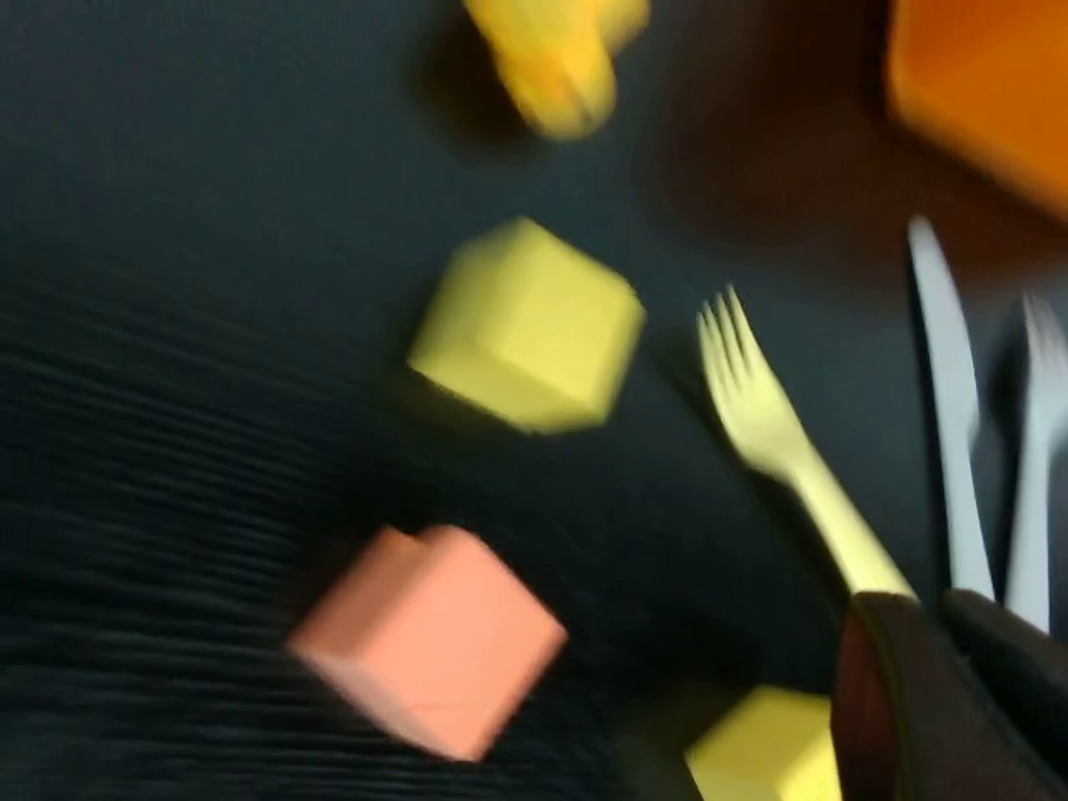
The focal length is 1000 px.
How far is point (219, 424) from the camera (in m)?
0.231
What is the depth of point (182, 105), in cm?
23.9
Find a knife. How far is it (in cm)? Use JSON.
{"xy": [940, 301], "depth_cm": 38.1}
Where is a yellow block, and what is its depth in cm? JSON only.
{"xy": [528, 334], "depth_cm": 23.5}
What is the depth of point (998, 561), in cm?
37.7
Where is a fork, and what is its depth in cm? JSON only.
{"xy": [758, 418], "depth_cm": 31.9}
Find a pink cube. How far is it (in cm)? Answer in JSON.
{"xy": [431, 638], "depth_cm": 21.1}
